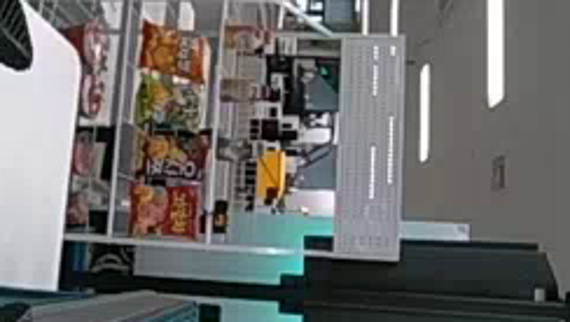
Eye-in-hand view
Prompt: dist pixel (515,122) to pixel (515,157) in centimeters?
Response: Approximately 27 cm.

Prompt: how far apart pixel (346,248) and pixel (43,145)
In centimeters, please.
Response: Approximately 108 cm.

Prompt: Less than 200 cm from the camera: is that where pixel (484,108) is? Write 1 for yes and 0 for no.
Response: 0

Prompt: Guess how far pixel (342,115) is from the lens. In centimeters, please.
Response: Approximately 161 cm.

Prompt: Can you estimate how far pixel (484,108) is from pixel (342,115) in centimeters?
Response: Approximately 336 cm.

